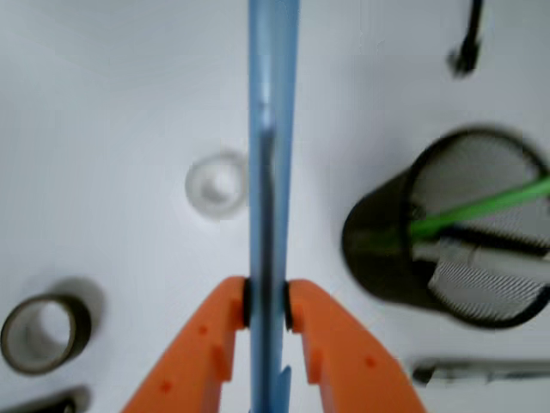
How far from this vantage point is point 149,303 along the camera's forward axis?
216 mm

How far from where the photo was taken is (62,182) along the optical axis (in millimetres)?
226

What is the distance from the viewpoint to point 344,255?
0.23 metres

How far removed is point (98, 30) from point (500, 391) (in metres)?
0.45

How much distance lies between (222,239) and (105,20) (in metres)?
0.22

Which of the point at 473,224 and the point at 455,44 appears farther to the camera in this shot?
the point at 455,44

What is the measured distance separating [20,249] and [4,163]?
0.07 metres

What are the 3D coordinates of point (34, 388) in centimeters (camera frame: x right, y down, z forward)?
(-16.8, 11.9, 19.2)

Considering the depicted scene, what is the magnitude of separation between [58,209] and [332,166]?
0.22m

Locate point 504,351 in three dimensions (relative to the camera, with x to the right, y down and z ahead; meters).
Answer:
(0.183, 0.116, 0.243)

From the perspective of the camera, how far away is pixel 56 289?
0.21 m

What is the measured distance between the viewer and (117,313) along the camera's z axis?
0.21m

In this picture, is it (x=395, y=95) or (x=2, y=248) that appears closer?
(x=2, y=248)

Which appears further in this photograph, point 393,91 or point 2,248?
point 393,91

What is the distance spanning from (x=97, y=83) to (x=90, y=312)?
0.18m

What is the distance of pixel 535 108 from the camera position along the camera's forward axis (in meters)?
0.29

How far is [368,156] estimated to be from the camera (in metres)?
0.26

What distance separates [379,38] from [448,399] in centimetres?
31.8

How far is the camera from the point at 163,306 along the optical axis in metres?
0.22

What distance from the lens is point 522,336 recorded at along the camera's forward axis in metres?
0.25

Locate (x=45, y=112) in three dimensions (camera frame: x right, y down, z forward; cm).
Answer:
(-19.2, -8.0, 23.3)
